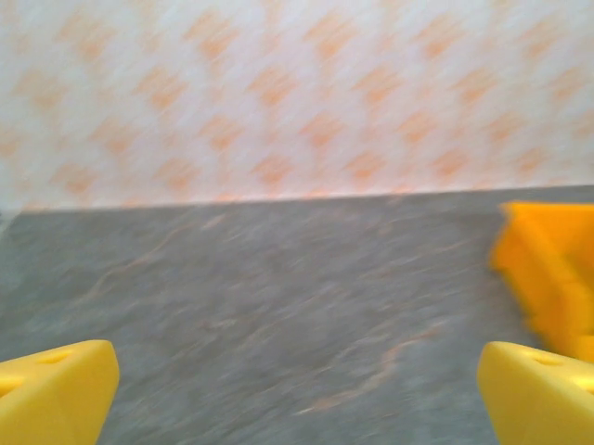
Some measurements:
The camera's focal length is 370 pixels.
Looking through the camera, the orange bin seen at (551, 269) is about 14 inches away.
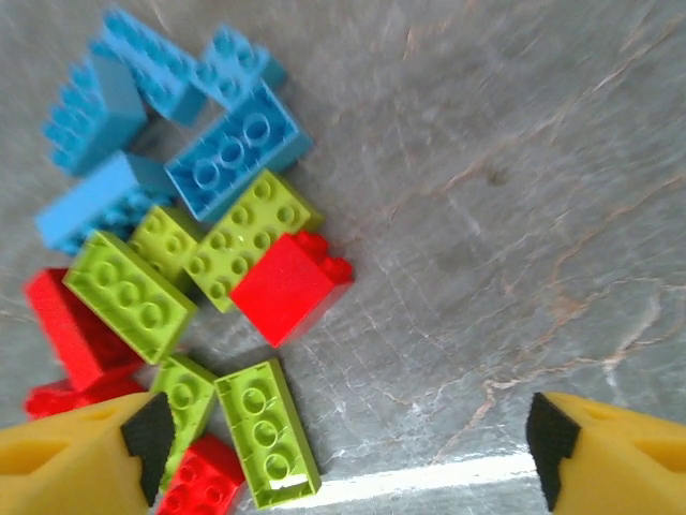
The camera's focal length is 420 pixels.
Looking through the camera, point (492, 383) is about 7 inches away.
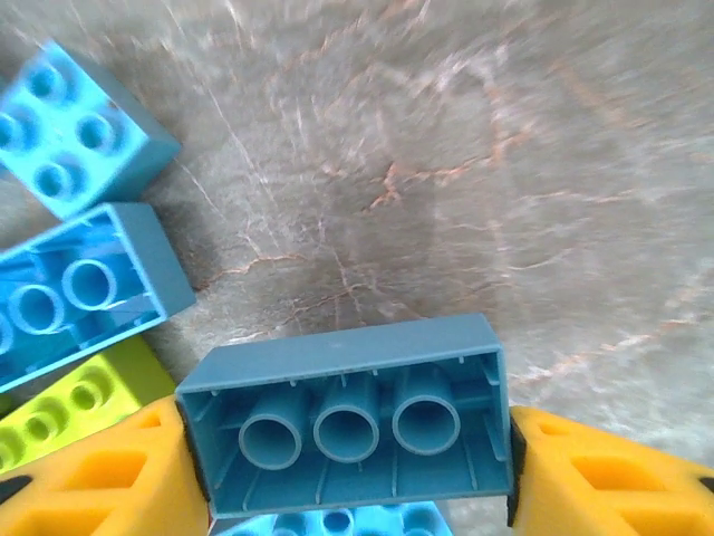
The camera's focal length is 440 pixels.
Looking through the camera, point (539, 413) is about 3 inches away.
